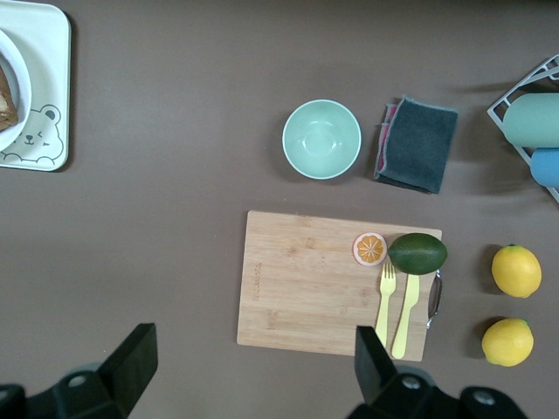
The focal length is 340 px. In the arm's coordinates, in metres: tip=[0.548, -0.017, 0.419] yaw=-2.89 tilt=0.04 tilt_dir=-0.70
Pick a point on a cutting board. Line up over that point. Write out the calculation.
Cutting board: at (307, 292)
Where the gripper would land: (279, 226)
Gap right in the picture: about 0.047 m
Gap up in the picture: about -0.116 m
Picture right, in the arm's axes = (cos(yaw), sin(yaw)) = (cos(-2.89), sin(-2.89)) = (-0.969, -0.249)
Picture up, in the arm's axes = (-sin(yaw), cos(yaw)) = (0.249, -0.969)
Move = gap right * picture right + gap up * picture up = 0.047 * (-0.969, -0.249) + (-0.116) * (0.249, -0.969) = (-0.074, 0.101) m
Target = tip + move = (0.548, -0.017) + (-0.074, 0.101) = (0.474, 0.084) m
Length of the move = sqrt((-0.074)^2 + 0.101^2) = 0.125 m
Lined up before moving (within 0.02 m)? 0.125 >= 0.02, so no
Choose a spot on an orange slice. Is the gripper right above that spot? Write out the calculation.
Orange slice: at (369, 246)
Where the gripper would land: (279, 226)
Gap right in the picture: about 0.153 m
Gap up in the picture: about -0.036 m
Picture right, in the arm's axes = (cos(yaw), sin(yaw)) = (cos(-2.89), sin(-2.89)) = (-0.969, -0.249)
Picture up, in the arm's axes = (-sin(yaw), cos(yaw)) = (0.249, -0.969)
Move = gap right * picture right + gap up * picture up = 0.153 * (-0.969, -0.249) + (-0.036) * (0.249, -0.969) = (-0.157, -0.003) m
Target = tip + move = (0.548, -0.017) + (-0.157, -0.003) = (0.391, -0.020) m
Length of the move = sqrt((-0.157)^2 + (-0.003)^2) = 0.157 m
Lined up (within 0.02 m)? 0.157 >= 0.02, so no
